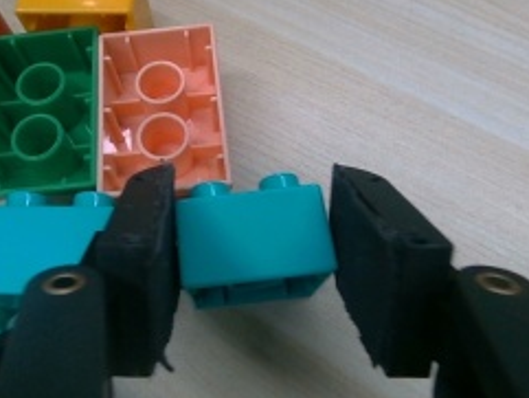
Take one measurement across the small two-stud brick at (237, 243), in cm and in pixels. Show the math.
True span: about 2.7 cm
Edges: (180, 252), (328, 229)
Apparent span = sqrt((328 - 180)^2 + (252 - 229)^2) = 150 px
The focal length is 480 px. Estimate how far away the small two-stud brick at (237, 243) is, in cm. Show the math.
Depth = focal length * true span / apparent span = 480 * 2.7 / 150 = 8.6 cm
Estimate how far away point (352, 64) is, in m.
0.152
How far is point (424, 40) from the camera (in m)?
0.154
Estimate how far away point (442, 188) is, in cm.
13.4
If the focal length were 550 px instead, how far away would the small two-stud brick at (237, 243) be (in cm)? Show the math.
Depth = focal length * true span / apparent span = 550 * 2.7 / 150 = 9.9 cm
